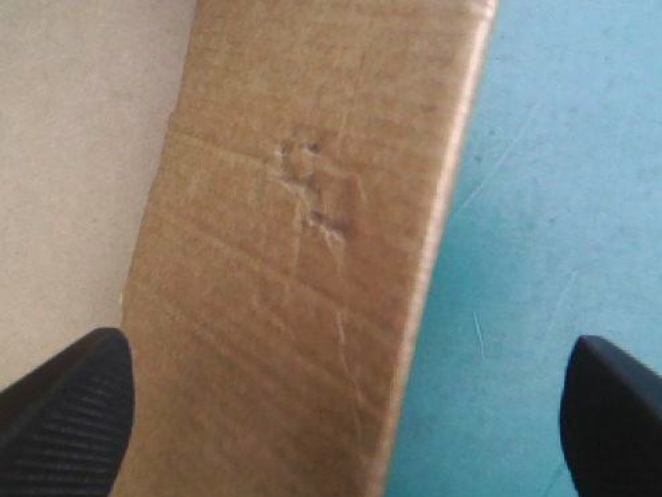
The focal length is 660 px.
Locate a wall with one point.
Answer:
(316, 184)

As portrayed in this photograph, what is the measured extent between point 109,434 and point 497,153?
15.1 centimetres

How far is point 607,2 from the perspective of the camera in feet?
0.677

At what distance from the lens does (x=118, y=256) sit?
227 mm

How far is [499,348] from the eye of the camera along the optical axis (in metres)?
0.223

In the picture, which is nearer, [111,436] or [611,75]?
[111,436]

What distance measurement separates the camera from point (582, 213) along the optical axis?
0.215 m

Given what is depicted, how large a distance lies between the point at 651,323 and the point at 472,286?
5.9cm

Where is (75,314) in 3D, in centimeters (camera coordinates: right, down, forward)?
(-8.7, 2.2, 23.0)

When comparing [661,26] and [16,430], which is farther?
[661,26]

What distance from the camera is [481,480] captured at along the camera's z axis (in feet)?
0.751

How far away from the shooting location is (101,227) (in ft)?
0.741

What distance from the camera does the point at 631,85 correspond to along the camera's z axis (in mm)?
209

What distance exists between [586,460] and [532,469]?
122mm

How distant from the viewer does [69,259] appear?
0.228m

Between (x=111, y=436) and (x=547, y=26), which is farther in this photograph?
(x=547, y=26)

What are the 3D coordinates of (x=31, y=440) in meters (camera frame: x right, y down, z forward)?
(-0.038, 0.024, 0.088)
